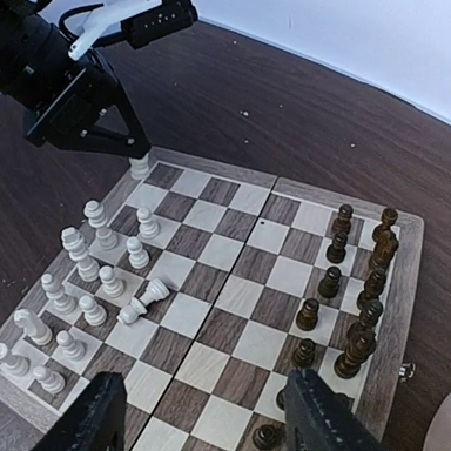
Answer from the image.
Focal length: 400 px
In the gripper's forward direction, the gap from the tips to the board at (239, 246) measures two hundred eight millimetres.
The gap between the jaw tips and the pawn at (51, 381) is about two hundred two millimetres.
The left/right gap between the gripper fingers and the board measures thirty millimetres right.
